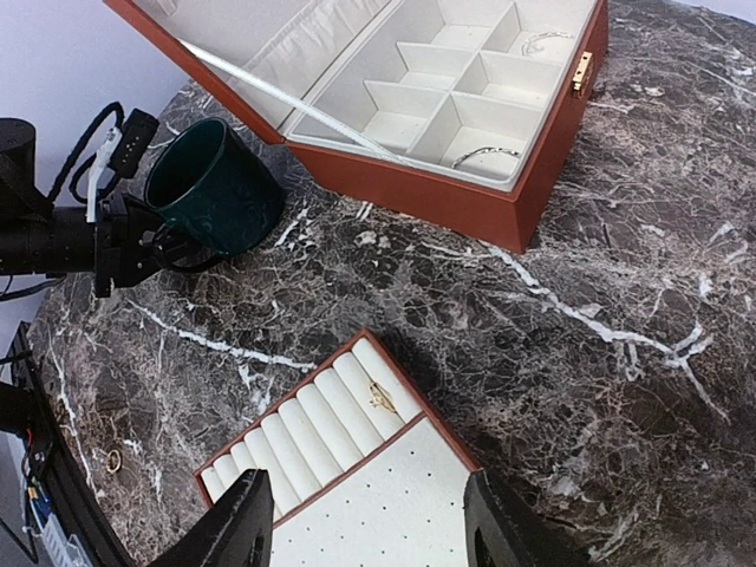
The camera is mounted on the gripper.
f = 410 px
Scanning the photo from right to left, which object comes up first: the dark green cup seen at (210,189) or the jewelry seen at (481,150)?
The jewelry.

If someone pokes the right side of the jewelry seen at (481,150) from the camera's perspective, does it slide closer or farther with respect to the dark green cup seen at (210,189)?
Closer.

